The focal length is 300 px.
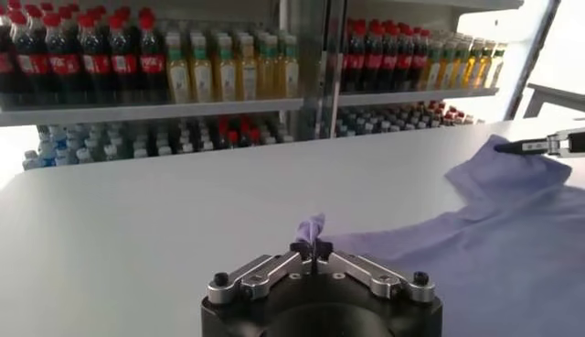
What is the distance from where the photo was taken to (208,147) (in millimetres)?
1017

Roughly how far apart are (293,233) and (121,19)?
2.894 ft

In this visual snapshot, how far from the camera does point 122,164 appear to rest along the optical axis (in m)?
0.439

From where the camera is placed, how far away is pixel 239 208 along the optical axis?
14.47 inches

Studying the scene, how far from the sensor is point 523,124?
28.53 inches

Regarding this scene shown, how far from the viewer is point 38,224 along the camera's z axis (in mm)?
319

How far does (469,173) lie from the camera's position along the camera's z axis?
1.511 ft

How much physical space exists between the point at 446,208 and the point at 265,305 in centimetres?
32.4

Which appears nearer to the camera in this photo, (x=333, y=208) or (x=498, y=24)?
(x=333, y=208)

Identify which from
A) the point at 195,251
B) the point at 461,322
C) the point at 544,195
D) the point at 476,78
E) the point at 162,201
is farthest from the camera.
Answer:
the point at 476,78

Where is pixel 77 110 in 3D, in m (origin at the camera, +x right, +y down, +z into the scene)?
(-0.595, -0.174, 0.824)

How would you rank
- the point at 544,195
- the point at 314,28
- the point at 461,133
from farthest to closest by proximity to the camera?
the point at 314,28 → the point at 461,133 → the point at 544,195

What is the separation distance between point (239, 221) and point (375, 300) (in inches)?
8.44

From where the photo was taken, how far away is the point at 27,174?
0.403 metres

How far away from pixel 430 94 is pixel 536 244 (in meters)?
1.029

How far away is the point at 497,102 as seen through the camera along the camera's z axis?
158.2cm

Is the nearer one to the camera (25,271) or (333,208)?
(25,271)

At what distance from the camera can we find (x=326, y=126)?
100.8cm

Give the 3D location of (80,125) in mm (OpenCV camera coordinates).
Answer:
(-726, -162, 1025)

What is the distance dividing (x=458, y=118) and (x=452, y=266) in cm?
128.7

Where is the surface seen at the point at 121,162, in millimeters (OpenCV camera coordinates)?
(-254, -16, 444)

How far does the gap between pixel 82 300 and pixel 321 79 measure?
86.5 centimetres

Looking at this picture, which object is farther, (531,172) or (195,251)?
(531,172)
